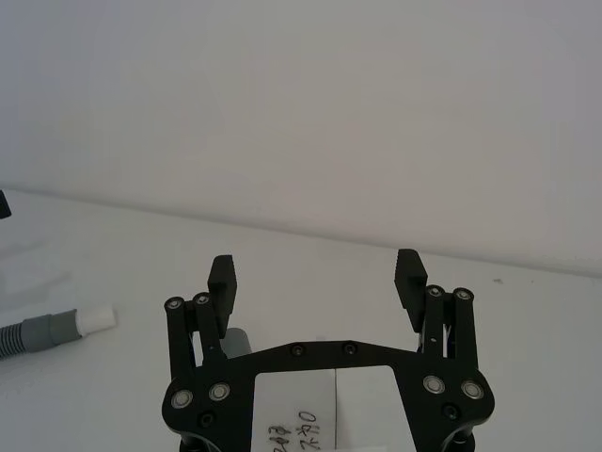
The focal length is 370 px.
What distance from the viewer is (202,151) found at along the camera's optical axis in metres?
0.42

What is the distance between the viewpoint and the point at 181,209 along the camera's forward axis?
0.47m

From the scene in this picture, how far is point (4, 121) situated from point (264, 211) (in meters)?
0.33

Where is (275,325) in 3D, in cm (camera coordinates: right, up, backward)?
(-2.4, -8.8, -32.7)

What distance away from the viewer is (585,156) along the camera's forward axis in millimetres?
347

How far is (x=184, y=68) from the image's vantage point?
378 mm

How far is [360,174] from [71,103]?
0.34 m

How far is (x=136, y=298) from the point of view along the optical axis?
1.094ft

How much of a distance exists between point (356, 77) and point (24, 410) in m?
0.37

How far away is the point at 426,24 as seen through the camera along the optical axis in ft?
1.04

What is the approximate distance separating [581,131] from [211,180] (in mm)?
384

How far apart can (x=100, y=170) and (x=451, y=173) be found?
0.41 meters

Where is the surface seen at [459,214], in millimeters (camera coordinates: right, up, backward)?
(172, 13, -406)

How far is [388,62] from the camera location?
33.9 centimetres

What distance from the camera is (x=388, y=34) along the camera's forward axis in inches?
12.82

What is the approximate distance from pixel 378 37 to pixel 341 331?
0.864 feet

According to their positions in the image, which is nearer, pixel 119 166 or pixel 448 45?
pixel 448 45

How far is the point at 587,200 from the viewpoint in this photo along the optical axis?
365 millimetres

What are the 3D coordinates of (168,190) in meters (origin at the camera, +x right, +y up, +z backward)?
(-0.165, 0.043, -0.455)

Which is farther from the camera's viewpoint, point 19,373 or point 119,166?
point 119,166
